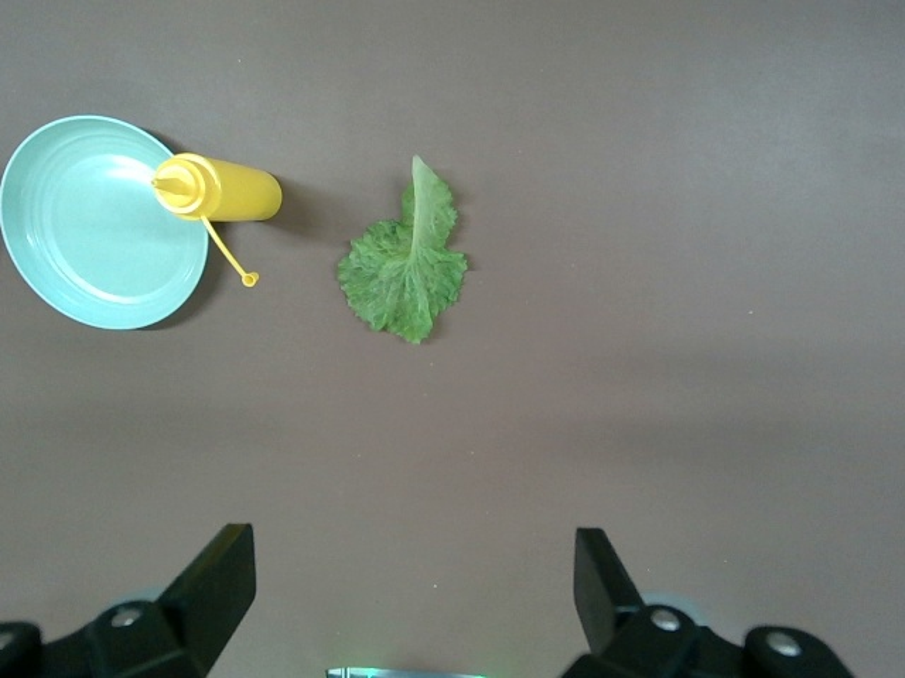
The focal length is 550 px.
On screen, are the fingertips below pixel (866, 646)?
No.
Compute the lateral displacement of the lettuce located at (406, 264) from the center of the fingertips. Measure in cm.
About 3.3 centimetres to the left.
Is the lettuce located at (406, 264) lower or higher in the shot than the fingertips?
The lettuce located at (406, 264) is higher in the shot.
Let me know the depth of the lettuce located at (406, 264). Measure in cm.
Approximately 52.2 centimetres.
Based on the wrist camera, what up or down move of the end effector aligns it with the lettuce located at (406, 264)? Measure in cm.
The lettuce located at (406, 264) is 9.1 centimetres up.
